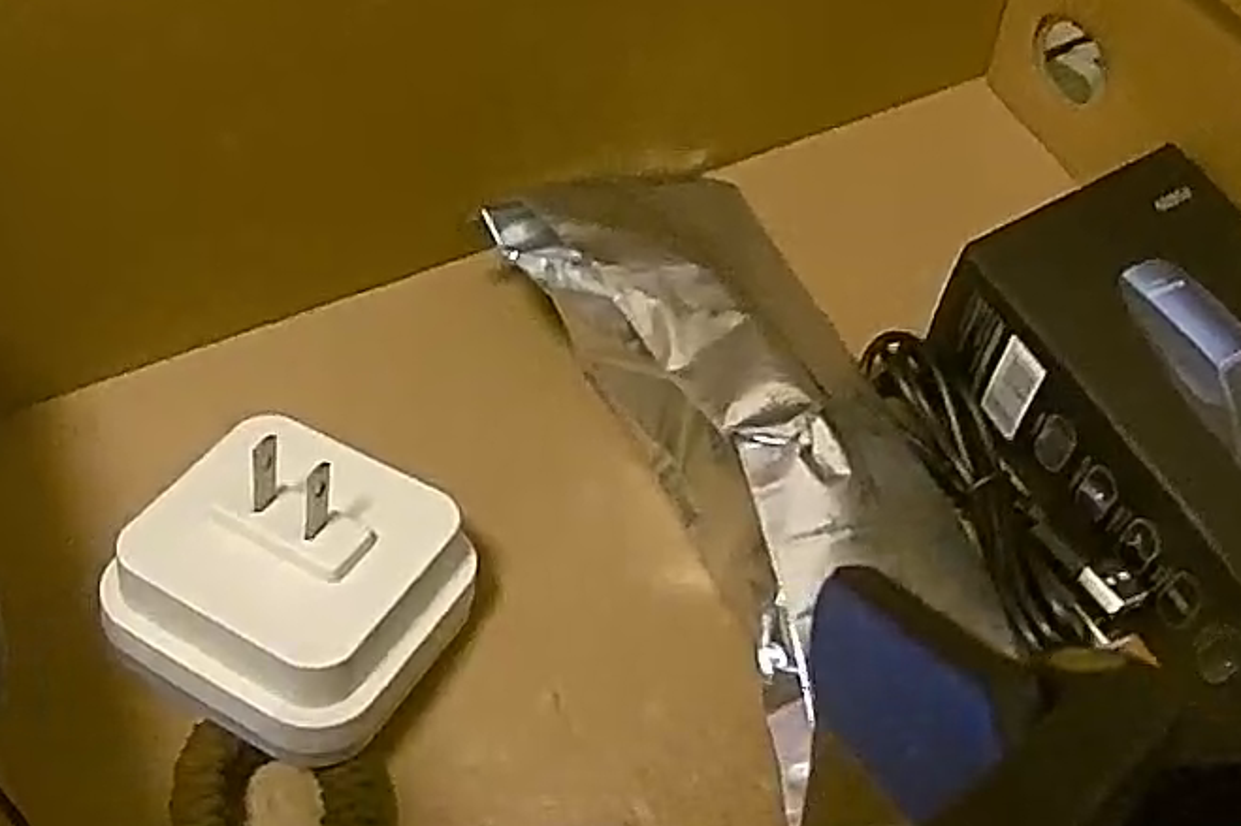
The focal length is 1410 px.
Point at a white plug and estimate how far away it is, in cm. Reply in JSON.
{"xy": [287, 586], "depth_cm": 26.3}
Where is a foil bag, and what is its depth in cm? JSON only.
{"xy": [710, 343], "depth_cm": 27.9}
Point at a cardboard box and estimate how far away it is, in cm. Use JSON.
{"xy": [373, 21], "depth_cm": 29.3}
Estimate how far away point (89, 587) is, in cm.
30.5
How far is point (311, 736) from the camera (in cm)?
25.3
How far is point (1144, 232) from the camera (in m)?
0.305
